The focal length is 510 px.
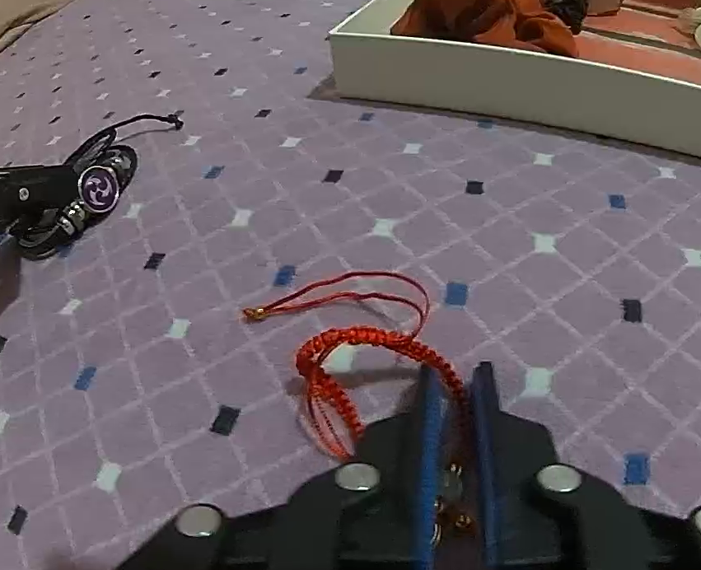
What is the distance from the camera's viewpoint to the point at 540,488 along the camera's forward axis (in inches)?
2.80

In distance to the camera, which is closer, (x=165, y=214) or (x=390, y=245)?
(x=390, y=245)

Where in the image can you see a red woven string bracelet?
(357, 355)

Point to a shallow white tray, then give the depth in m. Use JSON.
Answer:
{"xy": [615, 100], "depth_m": 0.179}

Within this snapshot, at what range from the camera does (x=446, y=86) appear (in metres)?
0.212

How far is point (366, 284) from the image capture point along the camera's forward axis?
0.508 feet

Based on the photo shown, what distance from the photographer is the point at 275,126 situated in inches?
9.06

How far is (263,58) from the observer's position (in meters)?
0.292

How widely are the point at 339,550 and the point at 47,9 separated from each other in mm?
806

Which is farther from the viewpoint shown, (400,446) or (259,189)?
(259,189)

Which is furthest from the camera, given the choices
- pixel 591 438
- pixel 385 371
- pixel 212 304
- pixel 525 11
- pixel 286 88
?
pixel 286 88

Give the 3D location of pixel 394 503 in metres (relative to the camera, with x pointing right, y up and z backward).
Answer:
(0.006, -0.035, -0.076)

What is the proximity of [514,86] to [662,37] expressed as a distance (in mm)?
175

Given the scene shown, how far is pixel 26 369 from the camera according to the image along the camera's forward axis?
15.2cm

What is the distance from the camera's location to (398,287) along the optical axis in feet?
0.499

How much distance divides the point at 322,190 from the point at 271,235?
0.091ft

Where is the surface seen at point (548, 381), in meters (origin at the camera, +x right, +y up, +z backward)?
(0.051, -0.026, -0.124)

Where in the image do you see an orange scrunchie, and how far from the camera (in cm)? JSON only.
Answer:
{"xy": [489, 11], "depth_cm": 19.6}

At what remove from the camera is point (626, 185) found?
0.171m

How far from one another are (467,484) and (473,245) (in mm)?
80
